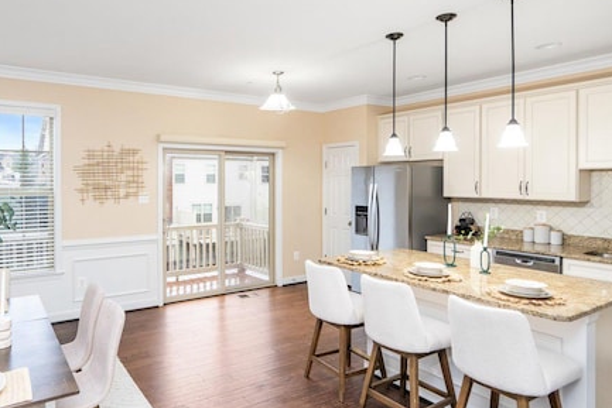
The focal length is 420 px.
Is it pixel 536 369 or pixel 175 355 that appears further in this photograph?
pixel 175 355

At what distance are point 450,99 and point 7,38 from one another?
15.6 ft

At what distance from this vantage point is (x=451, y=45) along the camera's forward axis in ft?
12.4

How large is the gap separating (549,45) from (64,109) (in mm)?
4712

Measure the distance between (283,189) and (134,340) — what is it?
2.92 meters

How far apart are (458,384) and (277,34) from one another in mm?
2830

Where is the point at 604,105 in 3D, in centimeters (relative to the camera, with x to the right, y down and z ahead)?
(259, -88, 403)

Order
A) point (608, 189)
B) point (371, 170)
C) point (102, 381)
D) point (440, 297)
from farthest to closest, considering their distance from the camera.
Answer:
point (371, 170), point (608, 189), point (440, 297), point (102, 381)

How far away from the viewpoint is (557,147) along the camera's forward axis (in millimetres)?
4314

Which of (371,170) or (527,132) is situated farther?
(371,170)

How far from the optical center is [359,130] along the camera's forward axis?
229 inches

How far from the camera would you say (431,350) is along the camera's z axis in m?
2.56

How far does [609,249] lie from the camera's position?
428 cm

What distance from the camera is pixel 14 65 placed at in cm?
388

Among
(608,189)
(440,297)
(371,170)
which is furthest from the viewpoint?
(371,170)

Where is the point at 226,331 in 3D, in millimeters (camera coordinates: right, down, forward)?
(-827, 1300, 4294)

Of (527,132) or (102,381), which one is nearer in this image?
(102,381)

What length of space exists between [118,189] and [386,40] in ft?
10.8

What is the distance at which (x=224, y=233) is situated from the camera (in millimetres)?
5645

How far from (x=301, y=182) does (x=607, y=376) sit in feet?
14.0

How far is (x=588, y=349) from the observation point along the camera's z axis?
234cm

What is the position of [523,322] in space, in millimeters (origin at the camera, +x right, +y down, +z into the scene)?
(963, 531, 2045)

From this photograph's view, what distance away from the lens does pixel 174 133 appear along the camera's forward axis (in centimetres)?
506
